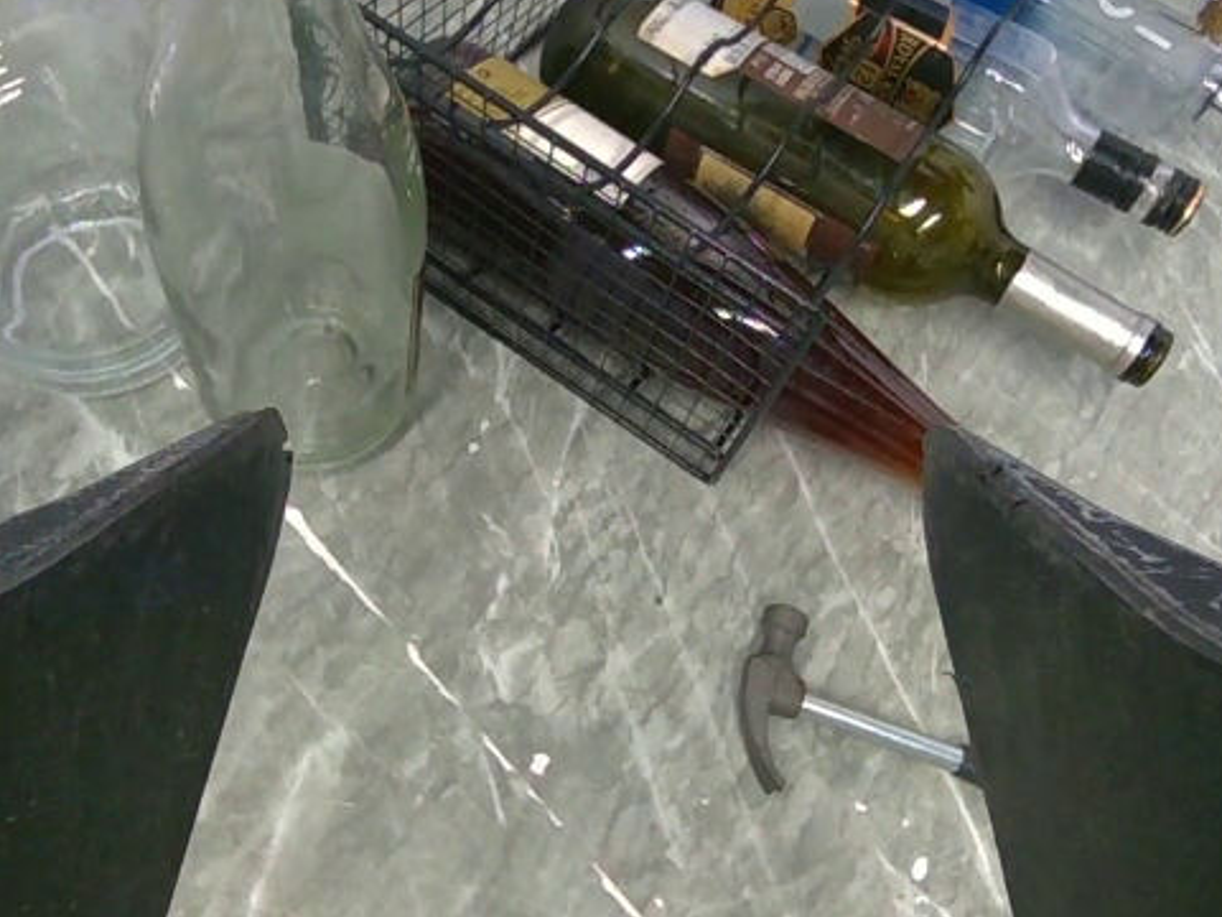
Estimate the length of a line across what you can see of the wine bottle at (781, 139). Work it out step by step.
Actual size: about 29.1 cm
Edges: (561, 11), (1162, 361)
Size in pixels = sqrt((1162 - 561)^2 + (361 - 11)^2) = 695 px
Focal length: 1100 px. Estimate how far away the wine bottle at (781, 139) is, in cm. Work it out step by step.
Depth = focal length * actual size / size in pixels = 1100 * 29.1 / 695 = 46.1 cm
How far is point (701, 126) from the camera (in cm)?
46.2
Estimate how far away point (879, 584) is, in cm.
44.5
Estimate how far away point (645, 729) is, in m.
0.399
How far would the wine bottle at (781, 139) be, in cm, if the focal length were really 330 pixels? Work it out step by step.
Depth = focal length * actual size / size in pixels = 330 * 29.1 / 695 = 13.8 cm
